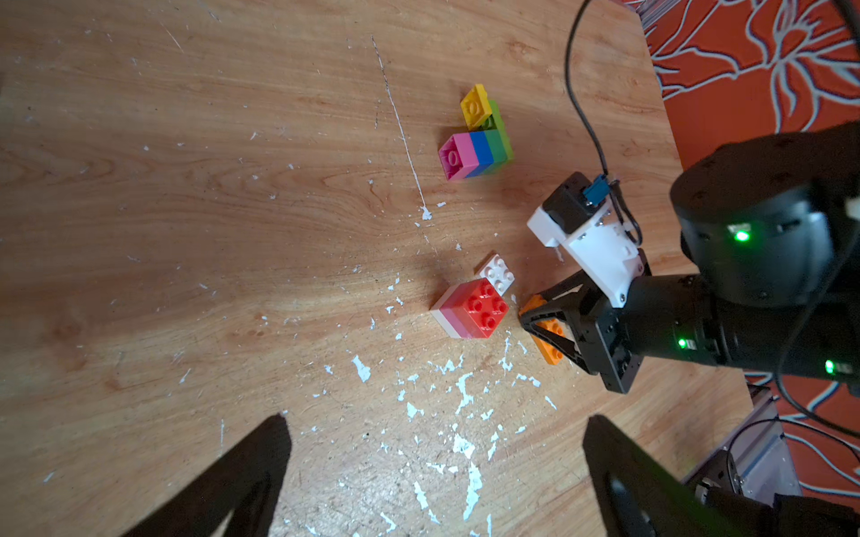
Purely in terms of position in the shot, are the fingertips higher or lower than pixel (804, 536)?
higher
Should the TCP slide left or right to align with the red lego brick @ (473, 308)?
right
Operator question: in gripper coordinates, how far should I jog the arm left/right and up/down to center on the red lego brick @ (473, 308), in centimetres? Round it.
right by 3 centimetres; down by 4 centimetres
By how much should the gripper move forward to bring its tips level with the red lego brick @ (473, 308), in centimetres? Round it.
approximately 12 centimetres
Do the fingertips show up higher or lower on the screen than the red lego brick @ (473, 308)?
lower
